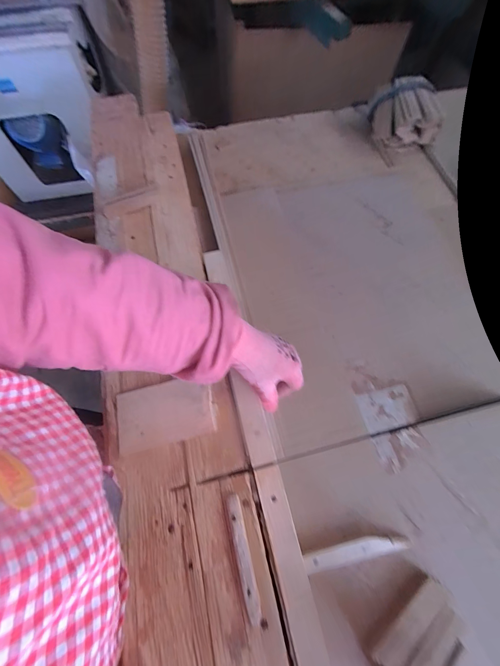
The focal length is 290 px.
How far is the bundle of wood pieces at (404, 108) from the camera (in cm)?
64.2
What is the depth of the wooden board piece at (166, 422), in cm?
39.2
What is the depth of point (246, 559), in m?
0.312
